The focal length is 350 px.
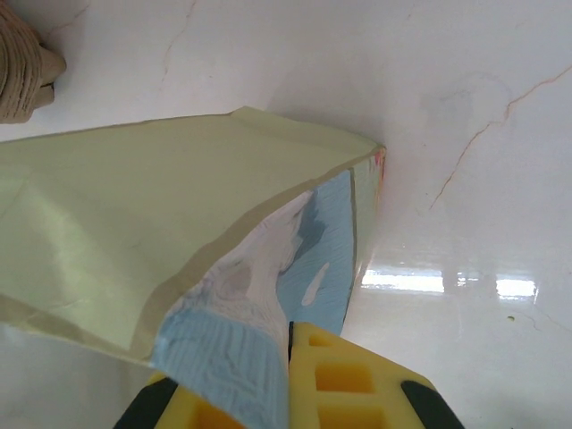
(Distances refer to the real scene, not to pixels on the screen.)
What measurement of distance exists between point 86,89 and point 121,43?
0.234ft

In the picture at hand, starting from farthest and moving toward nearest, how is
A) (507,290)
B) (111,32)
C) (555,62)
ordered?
(111,32), (507,290), (555,62)

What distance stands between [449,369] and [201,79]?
0.339m

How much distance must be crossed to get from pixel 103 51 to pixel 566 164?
0.411 m

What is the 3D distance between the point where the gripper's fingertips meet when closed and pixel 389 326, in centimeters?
24.9

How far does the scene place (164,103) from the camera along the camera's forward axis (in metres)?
0.339

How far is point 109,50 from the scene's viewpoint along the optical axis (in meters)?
0.347

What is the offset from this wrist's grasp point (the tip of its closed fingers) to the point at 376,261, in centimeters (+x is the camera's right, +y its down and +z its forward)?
(7.8, 0.7, 20.8)

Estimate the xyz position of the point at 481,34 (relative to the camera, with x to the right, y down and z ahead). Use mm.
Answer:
(130, -119, 230)

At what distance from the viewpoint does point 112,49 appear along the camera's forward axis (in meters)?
0.346

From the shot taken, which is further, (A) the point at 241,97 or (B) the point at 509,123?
(A) the point at 241,97

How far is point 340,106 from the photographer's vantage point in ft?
0.909

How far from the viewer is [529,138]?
0.235 metres

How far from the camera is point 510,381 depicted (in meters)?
0.286

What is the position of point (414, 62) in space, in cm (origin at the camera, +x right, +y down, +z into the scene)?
(9.3, -10.9, 24.9)

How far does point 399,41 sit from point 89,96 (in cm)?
31.6

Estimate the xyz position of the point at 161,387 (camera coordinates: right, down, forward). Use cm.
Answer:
(-2.2, 3.0, 6.1)

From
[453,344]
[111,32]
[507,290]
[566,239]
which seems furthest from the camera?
[111,32]

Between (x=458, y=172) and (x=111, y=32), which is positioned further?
(x=111, y=32)

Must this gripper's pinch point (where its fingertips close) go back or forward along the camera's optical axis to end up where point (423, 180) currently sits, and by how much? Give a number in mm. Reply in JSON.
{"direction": "forward", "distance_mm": 175}

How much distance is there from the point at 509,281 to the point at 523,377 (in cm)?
8.5

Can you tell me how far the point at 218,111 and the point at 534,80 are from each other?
24.2 centimetres

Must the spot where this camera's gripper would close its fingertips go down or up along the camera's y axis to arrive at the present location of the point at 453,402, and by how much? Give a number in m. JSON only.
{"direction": "down", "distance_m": 0.135}

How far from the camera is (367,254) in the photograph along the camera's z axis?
0.303 meters

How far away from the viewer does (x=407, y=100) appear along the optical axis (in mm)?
258

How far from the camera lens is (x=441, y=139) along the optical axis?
0.256m

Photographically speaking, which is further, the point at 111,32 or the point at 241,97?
the point at 111,32
